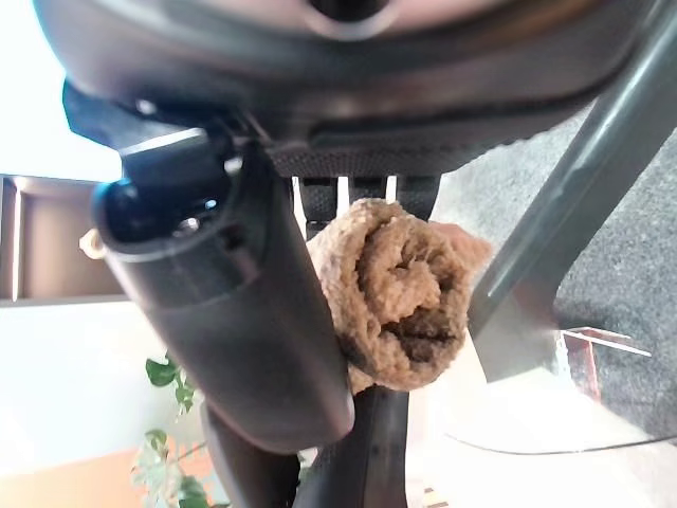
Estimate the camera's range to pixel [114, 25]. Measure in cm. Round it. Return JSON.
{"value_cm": 4}
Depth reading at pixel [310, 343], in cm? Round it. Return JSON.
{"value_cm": 8}
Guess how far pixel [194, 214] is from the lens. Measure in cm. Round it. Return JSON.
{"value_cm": 6}
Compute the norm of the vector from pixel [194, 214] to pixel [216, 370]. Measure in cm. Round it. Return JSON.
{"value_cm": 4}
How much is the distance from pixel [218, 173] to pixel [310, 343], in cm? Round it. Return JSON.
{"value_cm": 5}
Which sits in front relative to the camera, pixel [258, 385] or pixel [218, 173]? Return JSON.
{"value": "pixel [218, 173]"}
